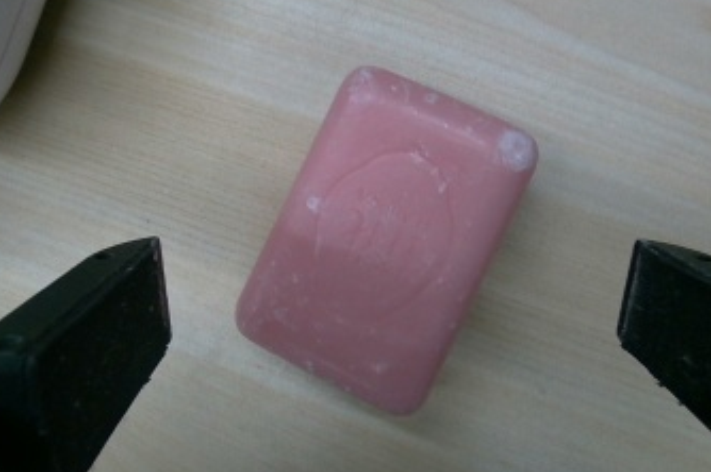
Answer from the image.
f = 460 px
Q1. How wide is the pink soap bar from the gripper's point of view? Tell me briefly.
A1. Something like 2.0 inches.

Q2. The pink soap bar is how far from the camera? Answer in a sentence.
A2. It's about 4.3 inches away.

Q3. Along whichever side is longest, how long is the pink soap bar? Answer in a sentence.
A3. That's around 2.9 inches.

